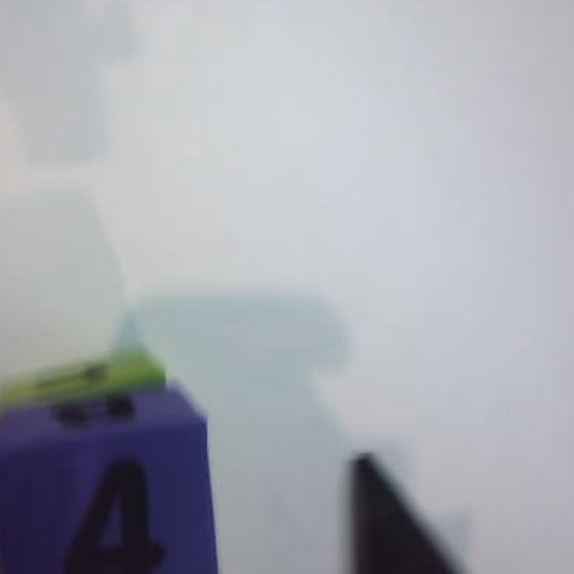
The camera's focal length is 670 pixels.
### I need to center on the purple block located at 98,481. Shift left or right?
left

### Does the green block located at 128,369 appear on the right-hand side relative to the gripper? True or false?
False

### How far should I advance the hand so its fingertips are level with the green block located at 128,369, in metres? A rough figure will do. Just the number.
0.09

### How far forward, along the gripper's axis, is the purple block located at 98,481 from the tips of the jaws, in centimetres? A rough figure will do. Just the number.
3

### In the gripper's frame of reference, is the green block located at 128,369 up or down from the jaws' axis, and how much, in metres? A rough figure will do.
down: 0.07

